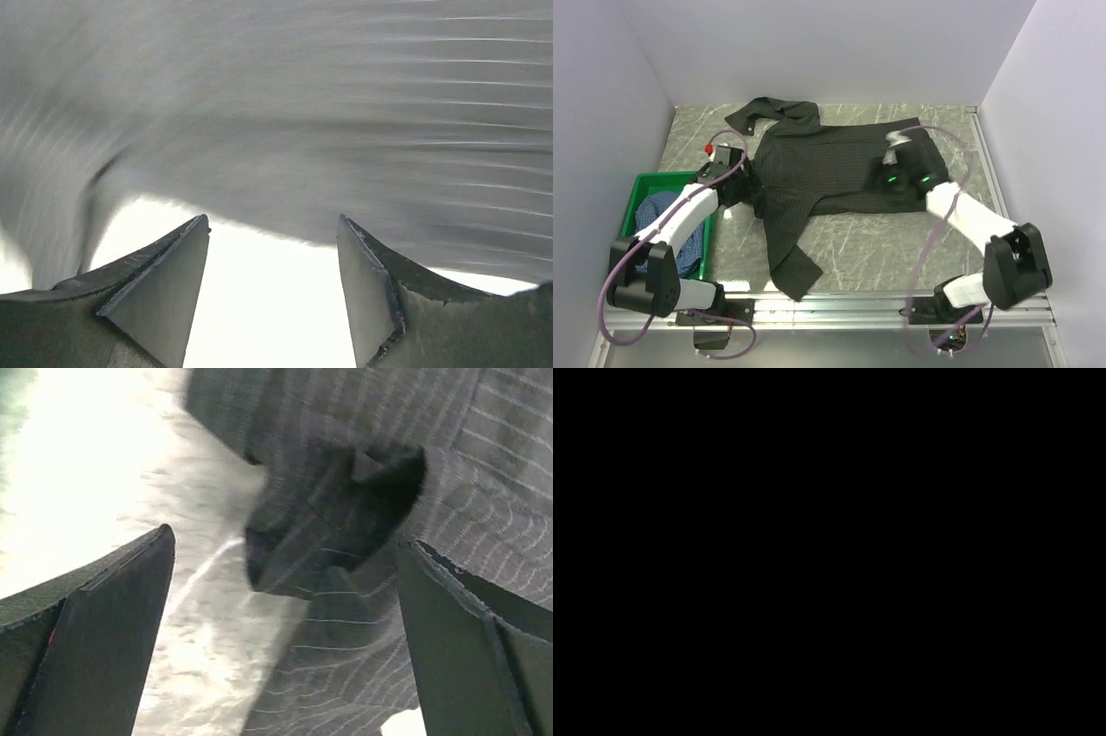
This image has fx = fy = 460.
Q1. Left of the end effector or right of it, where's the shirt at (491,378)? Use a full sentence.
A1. With the gripper as reference, the shirt at (491,378) sits to the right.

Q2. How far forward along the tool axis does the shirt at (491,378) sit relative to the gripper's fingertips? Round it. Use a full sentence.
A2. The approach depth from the fingertips to the shirt at (491,378) is about 10 cm.

